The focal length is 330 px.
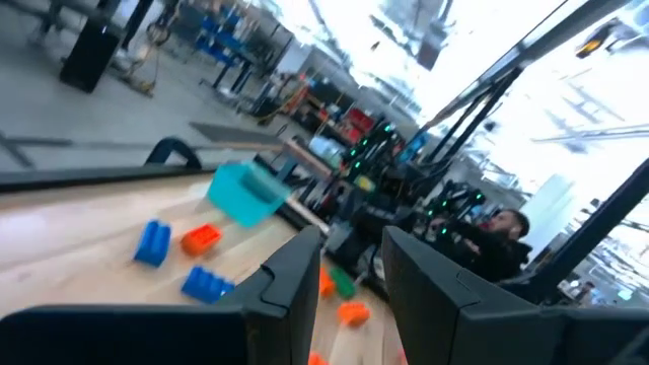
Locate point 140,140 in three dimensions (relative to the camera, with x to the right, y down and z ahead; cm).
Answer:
(-153.9, -37.2, 270.0)

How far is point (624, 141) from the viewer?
3.766 m

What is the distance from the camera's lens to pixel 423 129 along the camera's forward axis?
4.897 meters

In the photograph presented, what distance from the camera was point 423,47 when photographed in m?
4.760

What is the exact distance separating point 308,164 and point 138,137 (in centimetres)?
176.1

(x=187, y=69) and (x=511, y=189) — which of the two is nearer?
(x=511, y=189)

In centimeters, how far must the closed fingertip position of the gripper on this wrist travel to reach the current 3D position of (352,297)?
59.5

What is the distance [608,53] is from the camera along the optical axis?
2998 mm

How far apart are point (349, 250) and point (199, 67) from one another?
5.762 metres

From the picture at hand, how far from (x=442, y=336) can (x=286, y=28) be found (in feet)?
18.966

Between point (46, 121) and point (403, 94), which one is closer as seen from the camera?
point (46, 121)

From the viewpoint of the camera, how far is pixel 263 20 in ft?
17.182

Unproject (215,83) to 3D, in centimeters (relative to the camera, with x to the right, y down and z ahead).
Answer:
(-192.8, -176.7, 568.5)

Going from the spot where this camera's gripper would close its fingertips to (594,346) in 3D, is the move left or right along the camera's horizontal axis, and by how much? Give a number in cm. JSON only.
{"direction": "right", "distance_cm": 2.0}

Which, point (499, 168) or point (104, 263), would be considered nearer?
point (104, 263)

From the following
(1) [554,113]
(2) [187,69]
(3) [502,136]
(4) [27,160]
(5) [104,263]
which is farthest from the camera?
(2) [187,69]

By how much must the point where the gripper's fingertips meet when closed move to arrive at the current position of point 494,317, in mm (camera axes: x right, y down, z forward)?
(16, 1, -59)

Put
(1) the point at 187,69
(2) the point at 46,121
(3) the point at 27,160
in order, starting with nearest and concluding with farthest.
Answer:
(3) the point at 27,160
(2) the point at 46,121
(1) the point at 187,69

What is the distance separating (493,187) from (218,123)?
3911 millimetres

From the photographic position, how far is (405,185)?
0.633 m

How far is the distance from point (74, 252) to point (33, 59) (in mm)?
3437

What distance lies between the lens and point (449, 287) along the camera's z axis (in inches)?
2.61

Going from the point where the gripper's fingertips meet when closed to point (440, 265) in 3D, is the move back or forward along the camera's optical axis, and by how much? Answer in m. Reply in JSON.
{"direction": "back", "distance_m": 0.033}

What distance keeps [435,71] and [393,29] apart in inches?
34.18

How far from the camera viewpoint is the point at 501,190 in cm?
451.3

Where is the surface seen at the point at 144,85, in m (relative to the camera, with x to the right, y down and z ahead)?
(-2.083, -1.142, 3.731)

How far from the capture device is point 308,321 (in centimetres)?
7.8
